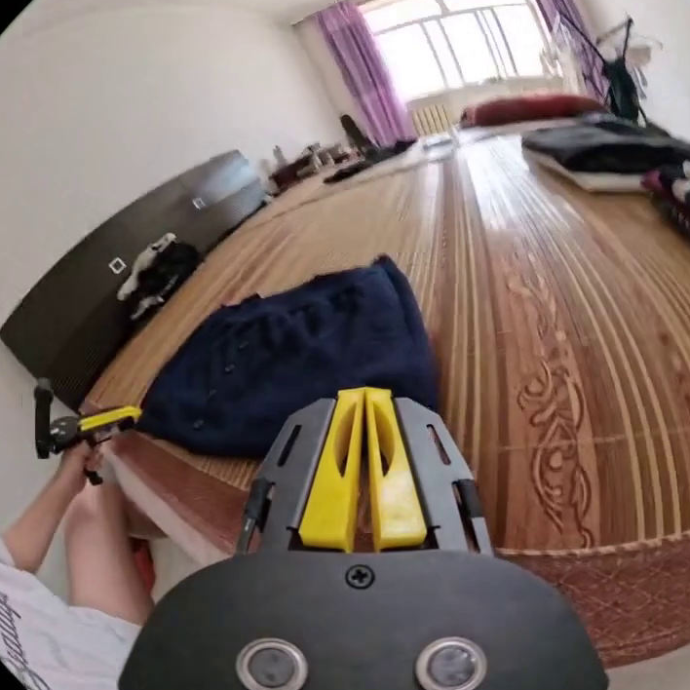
Depth reading at the spot at pixel [217, 138], in metres? -> 2.09 meters
Judging by depth only, is the spot at pixel [258, 169] nearer to the viewer than the spot at pixel [233, 515]? Reply YES or NO. -> NO
What distance separates the spot at pixel [182, 172] from the camera, in metres? -> 1.84 meters
